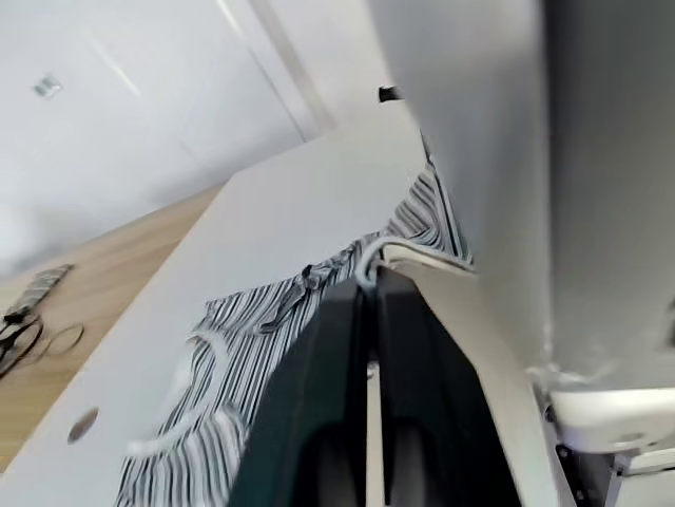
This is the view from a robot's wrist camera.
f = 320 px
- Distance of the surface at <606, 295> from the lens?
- 3.1 in
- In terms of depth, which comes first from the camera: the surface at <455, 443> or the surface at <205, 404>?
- the surface at <455, 443>
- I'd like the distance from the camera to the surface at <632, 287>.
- 3.0 in
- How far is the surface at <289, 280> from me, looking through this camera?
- 15.8 in
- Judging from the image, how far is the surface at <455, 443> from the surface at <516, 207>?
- 2.4 in
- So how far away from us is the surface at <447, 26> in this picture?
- 3.6 in
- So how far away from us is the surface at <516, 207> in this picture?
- 3.3 in
